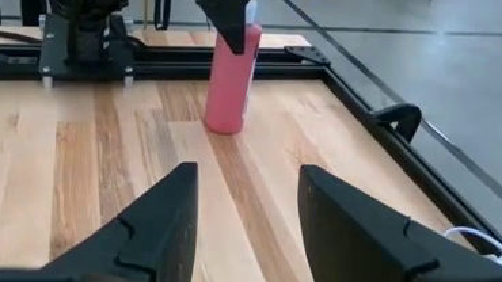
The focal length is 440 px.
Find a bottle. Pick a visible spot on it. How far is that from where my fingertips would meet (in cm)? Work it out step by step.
Where the fingertips would meet: at (250, 181), depth ≈ 10.9 cm
Bottle: at (232, 68), depth ≈ 50.5 cm
Forward = object depth - fingertip depth = 50.5 - 10.9 = 39.6 cm
Right of the fingertips ≈ 1.8 cm
Down from the fingertips ≈ -6.2 cm
Distance = √(forward² + right² + down²) = √(39.6² + 1.8² + (-6.2)²) = 40.1 cm
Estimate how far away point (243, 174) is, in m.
0.489
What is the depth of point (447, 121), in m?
2.500
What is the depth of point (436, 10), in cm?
436.8
